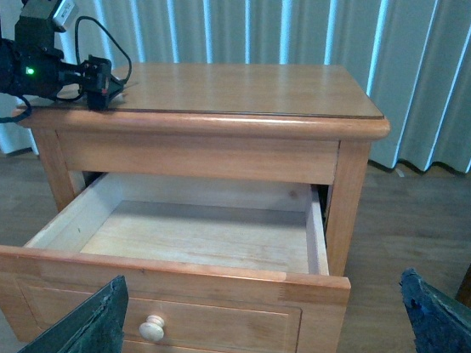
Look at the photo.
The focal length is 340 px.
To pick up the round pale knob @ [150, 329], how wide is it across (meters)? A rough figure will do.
0.02 m

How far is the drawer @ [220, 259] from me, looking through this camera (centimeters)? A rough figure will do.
48 cm

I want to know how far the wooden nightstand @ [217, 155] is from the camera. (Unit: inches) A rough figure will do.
17 in

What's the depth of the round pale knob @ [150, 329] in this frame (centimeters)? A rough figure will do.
33 cm

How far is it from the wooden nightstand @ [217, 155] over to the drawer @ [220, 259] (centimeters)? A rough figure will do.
15 cm

